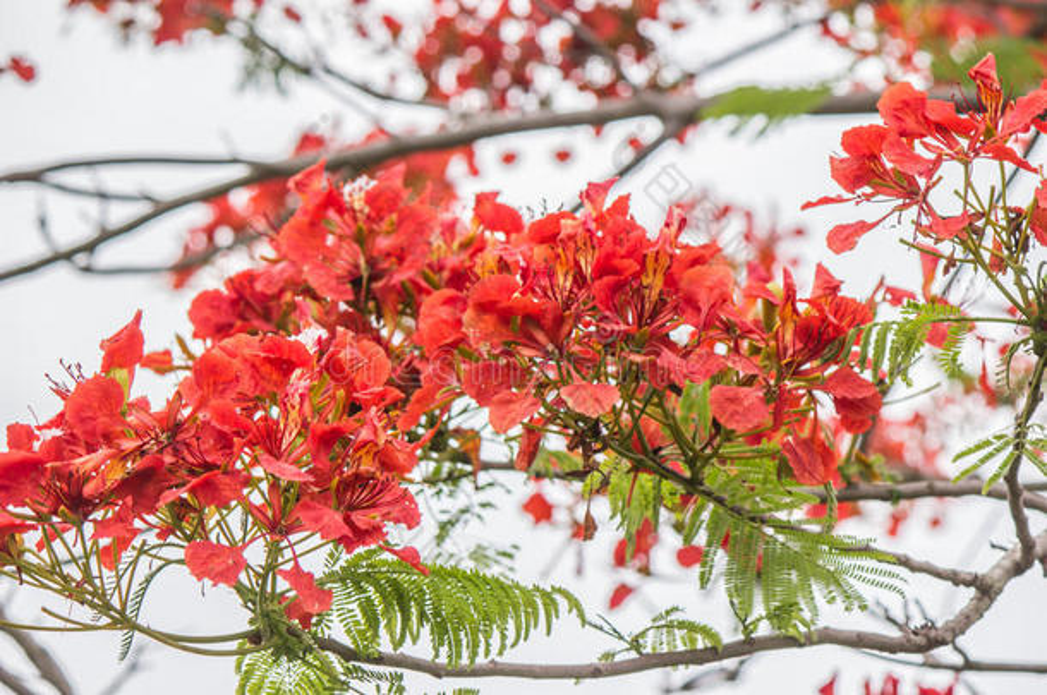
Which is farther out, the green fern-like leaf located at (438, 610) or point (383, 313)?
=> point (383, 313)
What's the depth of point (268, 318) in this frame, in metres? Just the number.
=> 1.99
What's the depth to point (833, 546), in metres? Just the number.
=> 1.61
